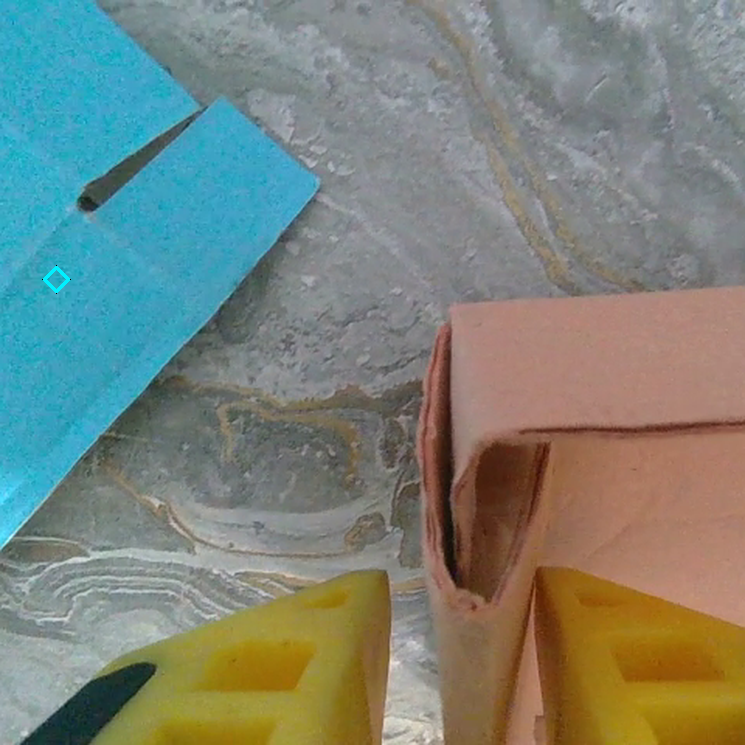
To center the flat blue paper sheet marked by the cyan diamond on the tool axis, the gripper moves 6.5 centimetres to the left and 4.3 centimetres up.
